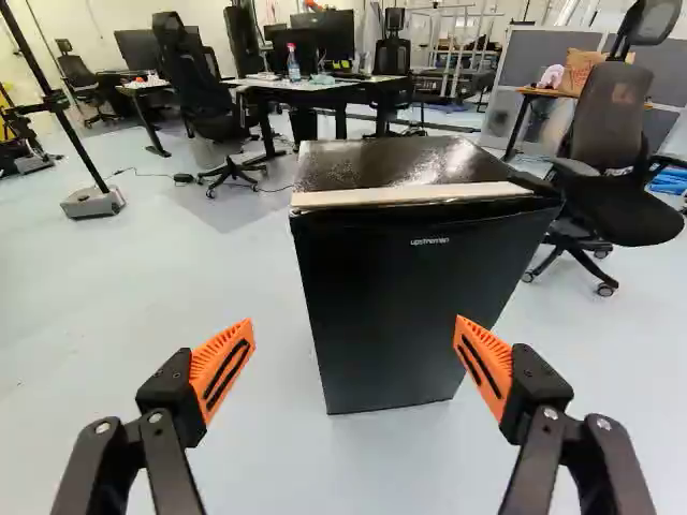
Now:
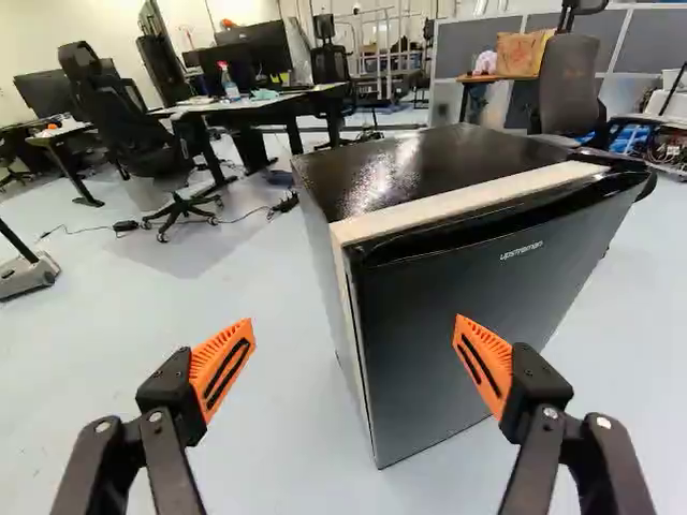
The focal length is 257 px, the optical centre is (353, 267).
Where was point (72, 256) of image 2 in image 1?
[136, 195]
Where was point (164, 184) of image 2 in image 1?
[222, 147]
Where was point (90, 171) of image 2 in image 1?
[164, 124]
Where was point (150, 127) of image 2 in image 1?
[218, 95]
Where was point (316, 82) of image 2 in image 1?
[375, 72]
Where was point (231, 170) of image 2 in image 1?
[282, 144]
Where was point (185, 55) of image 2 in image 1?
[266, 28]
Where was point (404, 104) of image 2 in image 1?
[467, 105]
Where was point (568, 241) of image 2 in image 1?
[480, 244]
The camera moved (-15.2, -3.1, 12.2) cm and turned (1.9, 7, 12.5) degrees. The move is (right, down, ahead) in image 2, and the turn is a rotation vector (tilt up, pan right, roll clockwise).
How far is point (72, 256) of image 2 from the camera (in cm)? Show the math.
In image 1: (136, 195)
Lens distortion: too large to triangulate
Depth ≈ 193.4 cm
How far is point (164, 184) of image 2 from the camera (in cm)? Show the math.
In image 1: (222, 147)
Lens distortion: small
Without the rotation = (222, 147) rotated by (-1.9, -7, -12.5) degrees = (158, 185)
Parallax in x = 158 - 164 = -6 px, too small to triangulate
Depth ≈ 181.5 cm
